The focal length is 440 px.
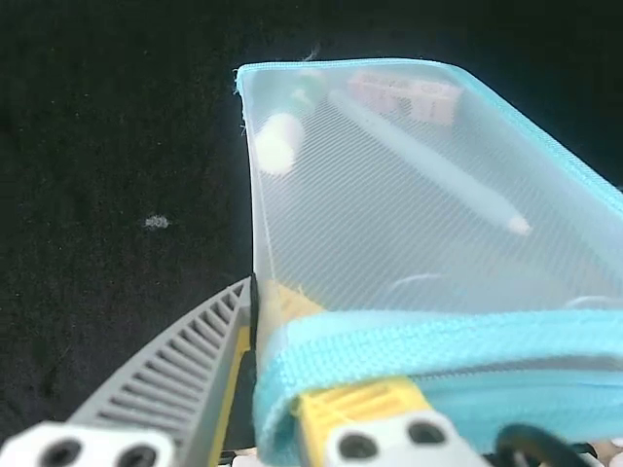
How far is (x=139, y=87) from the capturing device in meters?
0.265

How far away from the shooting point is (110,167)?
0.267 m

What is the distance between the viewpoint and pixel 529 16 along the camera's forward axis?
0.273m

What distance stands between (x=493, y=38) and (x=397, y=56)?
0.060 metres

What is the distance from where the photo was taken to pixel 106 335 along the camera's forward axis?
270mm

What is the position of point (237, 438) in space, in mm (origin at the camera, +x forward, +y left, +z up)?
(266, 37, -126)

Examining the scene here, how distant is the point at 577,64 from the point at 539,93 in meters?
0.030

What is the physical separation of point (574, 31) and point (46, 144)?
1.080 feet

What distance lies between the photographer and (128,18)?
0.263m

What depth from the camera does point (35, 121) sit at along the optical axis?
0.264m

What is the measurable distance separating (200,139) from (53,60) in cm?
9.7

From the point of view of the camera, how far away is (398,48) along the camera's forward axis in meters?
0.271

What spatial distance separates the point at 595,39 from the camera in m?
0.275

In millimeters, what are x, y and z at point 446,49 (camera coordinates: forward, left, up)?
(272, -90, 109)
